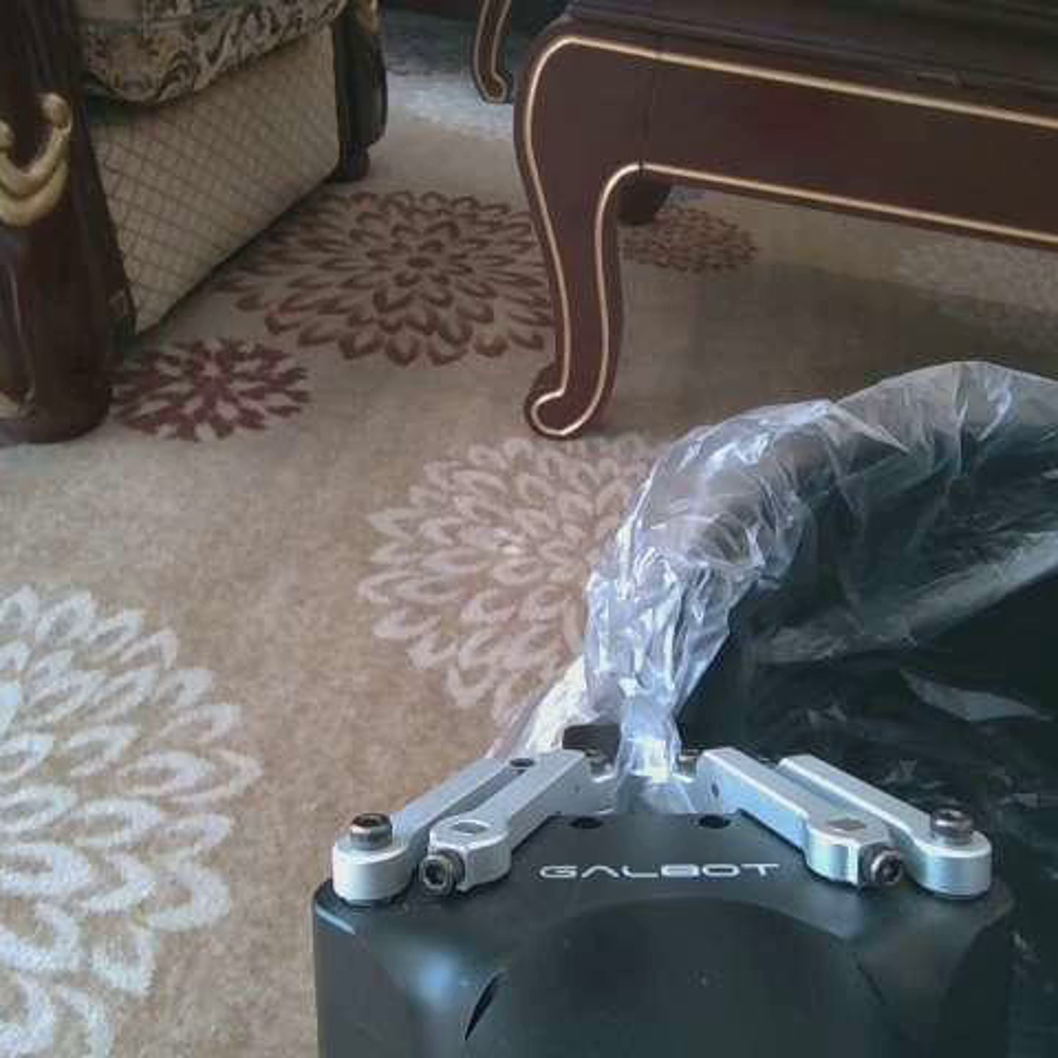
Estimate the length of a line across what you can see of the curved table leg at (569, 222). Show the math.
Real size ≈ 39.7 cm
Edges: (545, 434), (590, 47)
Size in pixels = √((590 - 545)² + (434 - 47)²) = 390 px
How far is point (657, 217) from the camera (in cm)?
155.6
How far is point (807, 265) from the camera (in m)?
1.47
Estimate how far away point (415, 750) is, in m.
0.66
